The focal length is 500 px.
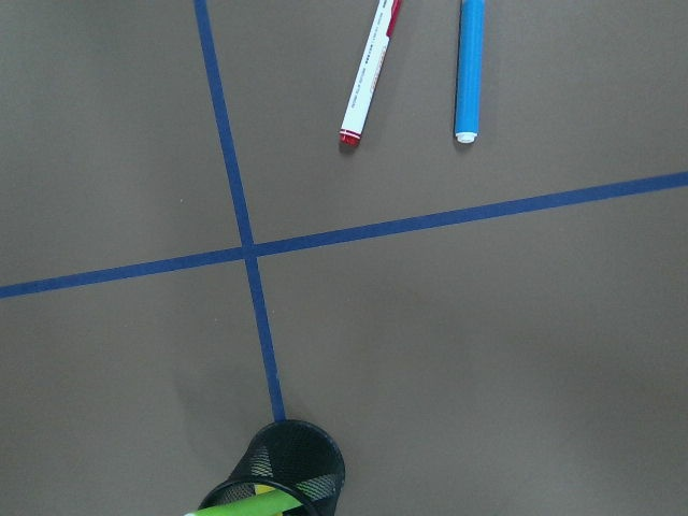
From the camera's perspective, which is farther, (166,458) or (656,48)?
(166,458)

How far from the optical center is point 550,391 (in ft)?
1.217

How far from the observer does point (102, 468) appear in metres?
0.428

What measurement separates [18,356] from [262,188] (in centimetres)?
26.4

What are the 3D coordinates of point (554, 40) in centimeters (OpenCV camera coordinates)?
(14.8, -15.2, 34.9)

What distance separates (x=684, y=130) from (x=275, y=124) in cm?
29.1

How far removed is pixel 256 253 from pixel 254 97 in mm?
121

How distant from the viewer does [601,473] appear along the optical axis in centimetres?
37.1

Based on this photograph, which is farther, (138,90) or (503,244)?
(138,90)

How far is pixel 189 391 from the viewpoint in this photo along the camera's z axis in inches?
16.17

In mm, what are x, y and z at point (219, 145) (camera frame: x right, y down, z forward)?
(-98, -87, 389)

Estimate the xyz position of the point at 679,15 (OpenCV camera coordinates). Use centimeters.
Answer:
(22.9, -16.5, 33.7)

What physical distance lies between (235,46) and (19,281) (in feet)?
0.886

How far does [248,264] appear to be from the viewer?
394 millimetres

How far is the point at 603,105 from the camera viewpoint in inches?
13.71

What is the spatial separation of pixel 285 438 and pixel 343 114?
0.248 metres

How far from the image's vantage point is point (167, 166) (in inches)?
15.61

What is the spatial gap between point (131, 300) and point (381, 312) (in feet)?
0.677

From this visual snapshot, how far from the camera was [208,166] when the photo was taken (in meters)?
0.392

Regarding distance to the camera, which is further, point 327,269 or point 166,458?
point 166,458

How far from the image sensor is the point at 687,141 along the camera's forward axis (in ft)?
1.124
